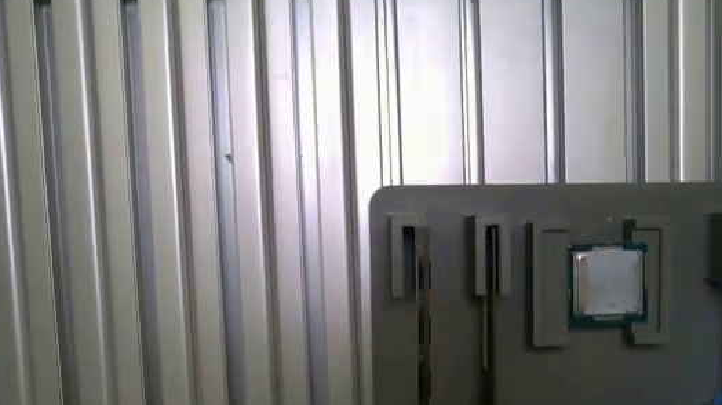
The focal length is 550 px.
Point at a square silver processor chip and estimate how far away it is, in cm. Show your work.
Location: (608, 273)
Endpoints: (608, 245), (608, 318)
Size in pixels = 318 − 245 = 73 px
Physical size ≈ 3.3 cm
Depth = focal length × physical size / size in pixels = 550 × 3.3 / 73 = 24.9 cm
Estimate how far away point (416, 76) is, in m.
0.255
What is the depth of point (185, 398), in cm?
26.1
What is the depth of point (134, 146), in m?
0.254
